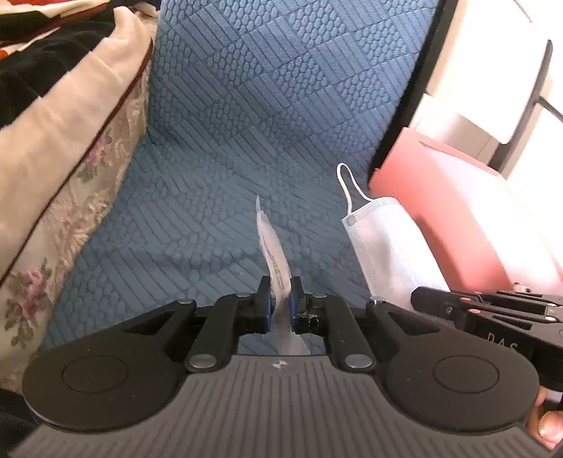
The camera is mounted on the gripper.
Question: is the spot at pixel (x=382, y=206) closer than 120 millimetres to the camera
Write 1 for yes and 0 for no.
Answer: 0

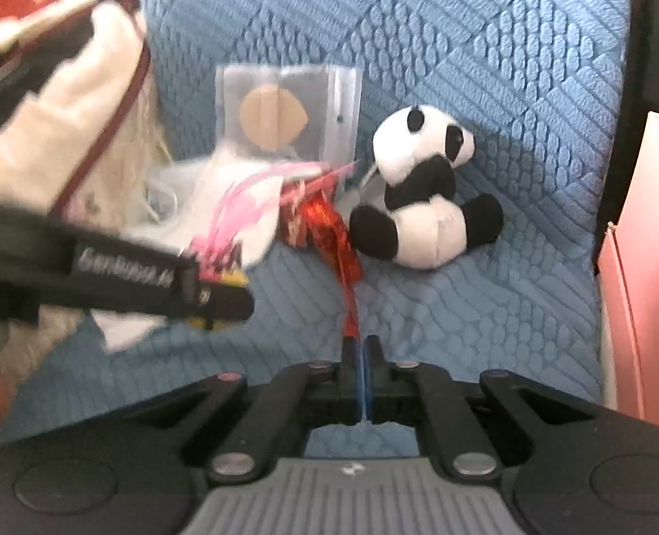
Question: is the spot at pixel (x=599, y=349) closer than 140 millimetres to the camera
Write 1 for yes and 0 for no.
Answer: 0

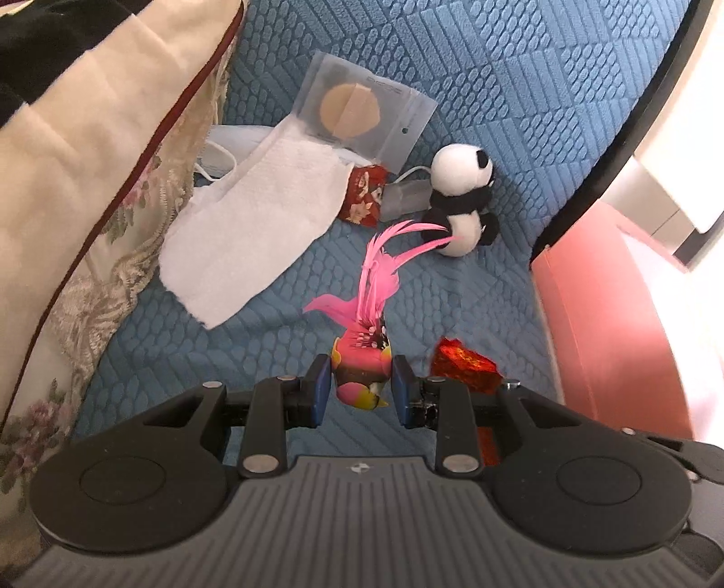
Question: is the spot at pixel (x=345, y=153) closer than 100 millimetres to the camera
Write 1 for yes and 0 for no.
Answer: 0

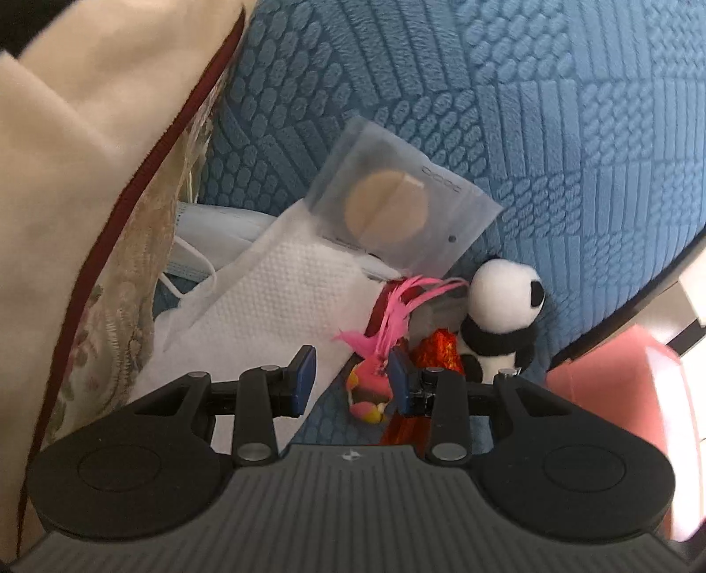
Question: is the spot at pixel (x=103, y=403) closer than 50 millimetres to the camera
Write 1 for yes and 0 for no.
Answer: 0

